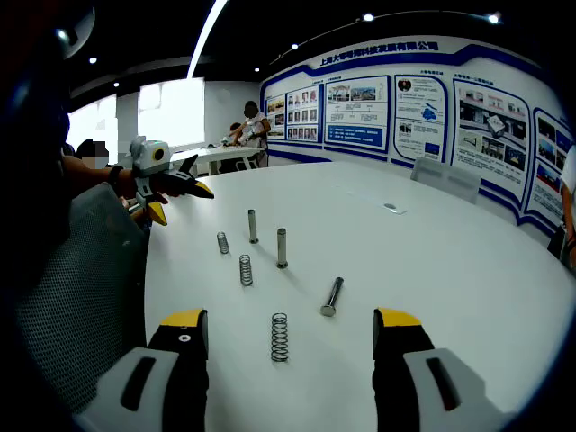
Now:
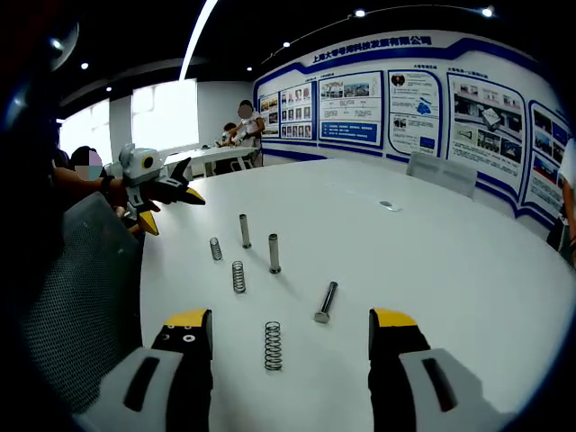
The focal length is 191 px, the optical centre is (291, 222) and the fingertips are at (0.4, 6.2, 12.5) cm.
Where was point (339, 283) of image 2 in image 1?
[344, 279]
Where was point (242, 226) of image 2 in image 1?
[250, 221]
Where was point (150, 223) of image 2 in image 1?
[159, 213]
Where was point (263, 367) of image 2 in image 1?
[269, 358]
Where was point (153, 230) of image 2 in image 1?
[161, 220]
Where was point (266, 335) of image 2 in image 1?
[273, 326]
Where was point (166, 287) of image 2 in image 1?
[170, 281]
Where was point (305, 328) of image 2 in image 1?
[311, 321]
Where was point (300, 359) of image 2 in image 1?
[305, 352]
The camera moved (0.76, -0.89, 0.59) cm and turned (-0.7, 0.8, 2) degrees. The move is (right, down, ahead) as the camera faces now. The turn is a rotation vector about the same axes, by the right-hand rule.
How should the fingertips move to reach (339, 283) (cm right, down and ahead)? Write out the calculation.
Match in image 1: (344, 279)
Lens distortion: small
Without the rotation = (344, 279) rotated by (0.7, -0.8, -2) degrees = (343, 274)
Shift in y = 274 - 283 = -9 px, too small to triangulate
Estimated depth ≈ 23.9 cm
Right of the camera ≈ 6.4 cm
Down from the camera ≈ 8.1 cm
Offset = (right, down, depth) - fingertips = (6.4, 8.1, 23.9) - (0.4, 6.2, 12.5) = (6.0, 1.9, 11.4) cm
Between the fingers? no
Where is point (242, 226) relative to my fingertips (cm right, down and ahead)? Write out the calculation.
Match in image 1: (250, 221)
Lens distortion: small
Without the rotation = (250, 221) rotated by (0.7, -0.8, -2) degrees = (247, 220)
Shift in y = 220 - 226 = -6 px, too small to triangulate
Estimated depth ≈ 29.9 cm
Right of the camera = (x - centre x) * depth / focal length = (242 - 291) * 29.9 / 191 = -7.7 cm
Down from the camera = (y - centre y) * depth / focal length = (226 - 222) * 29.9 / 191 = 0.6 cm
Offset = (right, down, depth) - fingertips = (-7.7, 0.6, 29.9) - (0.4, 6.2, 12.5) = (-8.1, -5.6, 17.4) cm
Between the fingers? no
